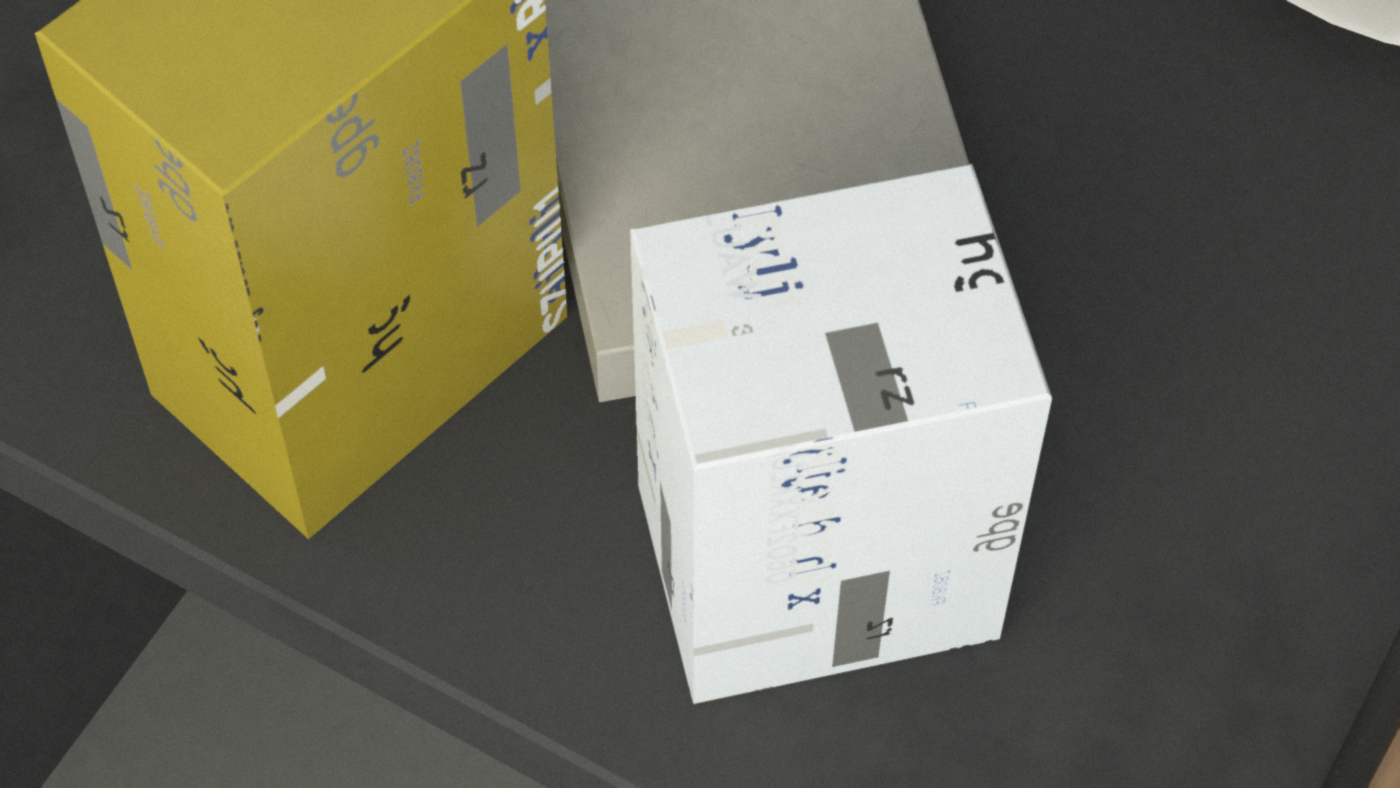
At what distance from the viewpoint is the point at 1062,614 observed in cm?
71.8

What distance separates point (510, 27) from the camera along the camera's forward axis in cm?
64.0

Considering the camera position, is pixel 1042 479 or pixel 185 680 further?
pixel 185 680

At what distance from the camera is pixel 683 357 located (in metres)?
0.614

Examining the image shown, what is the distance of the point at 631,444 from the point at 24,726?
27.41 inches

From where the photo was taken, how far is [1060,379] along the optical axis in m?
0.753

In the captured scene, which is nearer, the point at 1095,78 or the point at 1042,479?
the point at 1042,479

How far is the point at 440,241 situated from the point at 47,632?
708 millimetres

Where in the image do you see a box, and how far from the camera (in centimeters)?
(833, 428), 60.6 centimeters

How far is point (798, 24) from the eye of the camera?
30.71 inches

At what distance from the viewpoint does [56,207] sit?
779mm

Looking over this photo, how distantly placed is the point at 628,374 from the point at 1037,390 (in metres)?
0.157

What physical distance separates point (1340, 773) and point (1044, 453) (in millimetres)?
120

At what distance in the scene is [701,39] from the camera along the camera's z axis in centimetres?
77.7

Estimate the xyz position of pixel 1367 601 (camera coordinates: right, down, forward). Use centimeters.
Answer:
(16.8, 5.2, 72.0)

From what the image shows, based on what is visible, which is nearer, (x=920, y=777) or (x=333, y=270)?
(x=333, y=270)

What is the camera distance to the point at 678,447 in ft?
2.042

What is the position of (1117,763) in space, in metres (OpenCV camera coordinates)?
(0.102, 0.090, 0.698)
